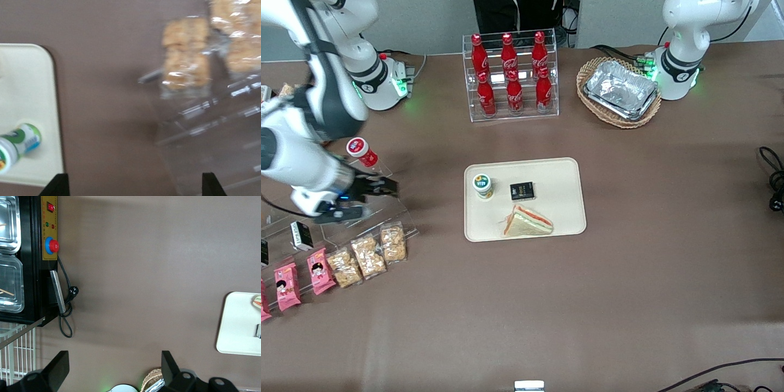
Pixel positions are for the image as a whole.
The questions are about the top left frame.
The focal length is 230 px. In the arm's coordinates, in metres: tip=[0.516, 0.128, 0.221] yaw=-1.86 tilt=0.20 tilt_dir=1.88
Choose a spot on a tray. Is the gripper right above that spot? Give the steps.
Tray: pixel (24, 96)
Going straight down, the gripper lands at: (169, 96)
Error right in the image ~ -0.259 m
Error up in the image ~ -0.003 m
Image right, in the arm's axes = (cos(yaw), sin(yaw)) = (cos(-1.86), sin(-1.86)) = (-0.285, -0.958)
Image up, in the arm's axes = (-sin(yaw), cos(yaw)) = (0.958, -0.285)
Move = error right * image right + error up * image up = -0.259 * (-0.285, -0.958) + (-0.003) * (0.958, -0.285) = (0.071, 0.249) m
New position = tip + move = (0.516, 0.128) + (0.071, 0.249) = (0.587, 0.377) m
Distance to move = sqrt(0.071**2 + 0.249**2) = 0.259 m
Lined up (within 0.02 m)? 0.259 >= 0.02, so no
